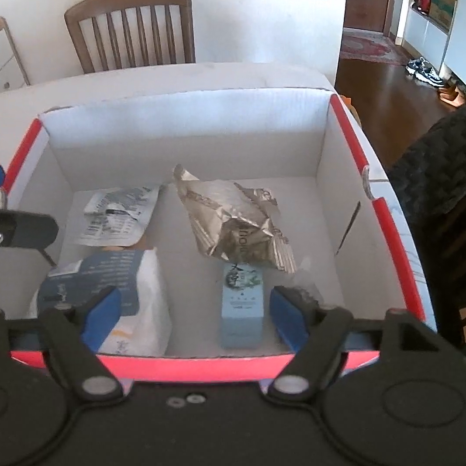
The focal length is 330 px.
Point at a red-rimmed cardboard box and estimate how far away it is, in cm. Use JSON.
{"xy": [186, 361], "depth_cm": 13.6}
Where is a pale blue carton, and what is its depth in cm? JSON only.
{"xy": [242, 307], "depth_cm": 22.3}
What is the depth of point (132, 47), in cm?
107.5
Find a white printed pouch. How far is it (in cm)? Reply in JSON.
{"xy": [118, 214], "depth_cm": 27.2}
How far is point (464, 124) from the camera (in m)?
0.420
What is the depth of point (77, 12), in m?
0.914
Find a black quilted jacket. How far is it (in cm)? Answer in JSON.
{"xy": [448, 161], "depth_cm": 45.8}
